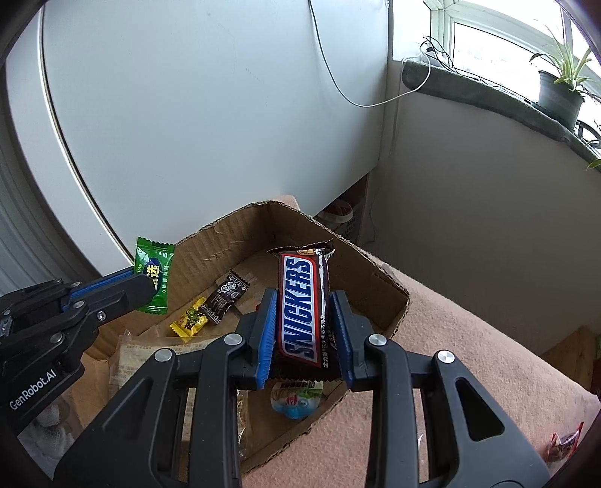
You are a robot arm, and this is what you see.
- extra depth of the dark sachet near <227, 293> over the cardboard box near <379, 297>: 3.7 cm.
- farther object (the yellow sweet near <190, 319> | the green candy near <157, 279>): The yellow sweet.
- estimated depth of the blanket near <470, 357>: 15.0 cm.
